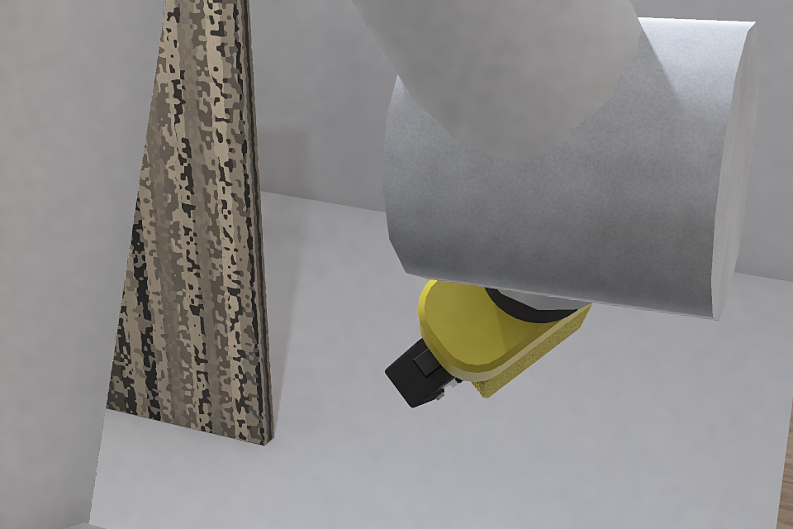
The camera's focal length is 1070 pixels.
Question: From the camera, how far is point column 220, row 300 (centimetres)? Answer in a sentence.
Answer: The photo places point column 220, row 300 at a depth of 236.9 cm.

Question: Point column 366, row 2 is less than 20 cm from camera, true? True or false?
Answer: false

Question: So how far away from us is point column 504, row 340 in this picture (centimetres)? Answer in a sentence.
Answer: In camera coordinates, point column 504, row 340 has a depth of 44.0 cm.

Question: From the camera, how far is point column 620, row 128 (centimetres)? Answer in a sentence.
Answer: As far as I can tell, point column 620, row 128 is 26.9 cm from the camera.

